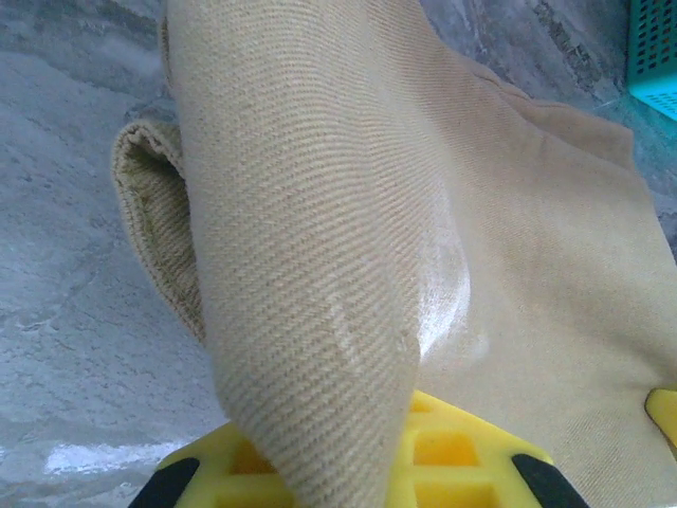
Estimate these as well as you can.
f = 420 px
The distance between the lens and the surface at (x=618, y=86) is 18.8 inches.
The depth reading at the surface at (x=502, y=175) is 8.3 inches.
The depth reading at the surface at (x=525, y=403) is 7.8 inches.
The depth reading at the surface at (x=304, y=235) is 2.5 inches.
